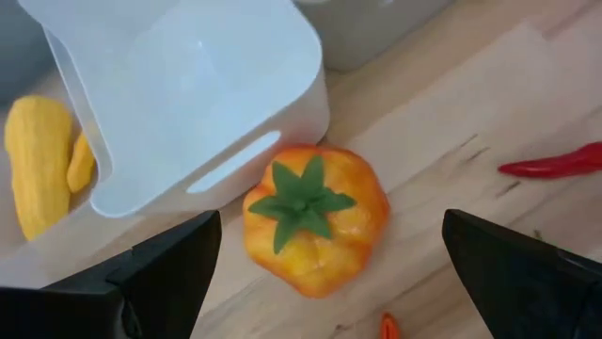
### tcp to the white basket @ (188, 95) along the approach axis, how far
I need it in cm.
Approx. 15.5 cm.

### Please report the left/right offset of the white basket @ (188, 95) from the gripper. I need it in cm.
Left: 10.4 cm.

### Suppose you drive the end effector forward by 6 cm. Would you still come up short of the green stalk @ (316, 217)?
No.

